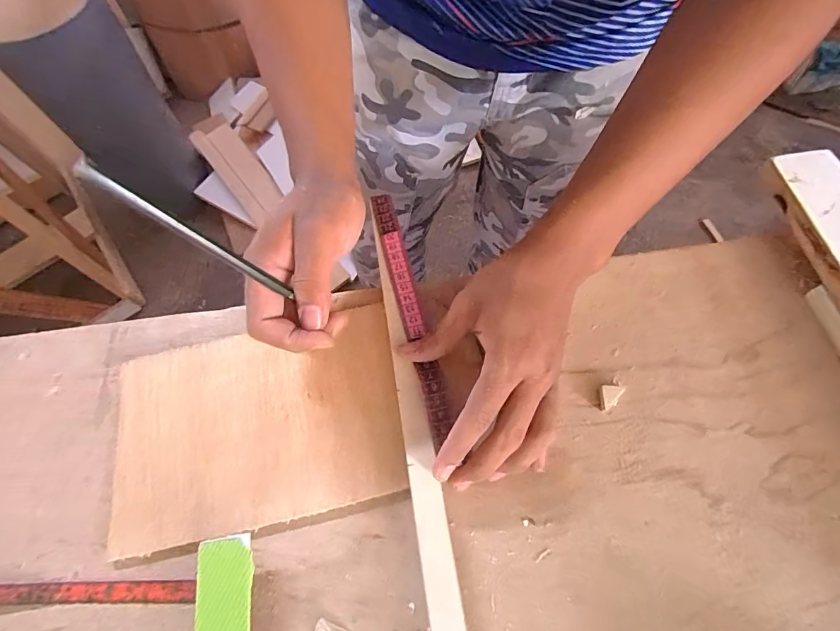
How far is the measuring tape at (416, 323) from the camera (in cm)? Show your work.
Endpoints: (377, 196), (444, 438)
Real size ≈ 20.0 cm
Size in the image = √((444 - 377)² + (438 - 196)²) = 251 px
Focal length ≈ 410 px
Depth = focal length · real size / size in the image = 410 · 20.0 / 251 = 32.7 cm
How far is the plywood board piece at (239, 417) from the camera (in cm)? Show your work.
Endpoints: (113, 468), (397, 402)
Real size ≈ 22.0 cm
Size in the image = √((397 - 113)² + (468 - 402)²) = 292 px
Depth = focal length · real size / size in the image = 410 · 22.0 / 292 = 30.9 cm
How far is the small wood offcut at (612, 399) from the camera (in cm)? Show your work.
Endpoints: (608, 384), (608, 411)
Real size ≈ 2.0 cm
Size in the image = 411 - 384 = 27 px
Depth = focal length · real size / size in the image = 410 · 2.0 / 27 = 30.4 cm
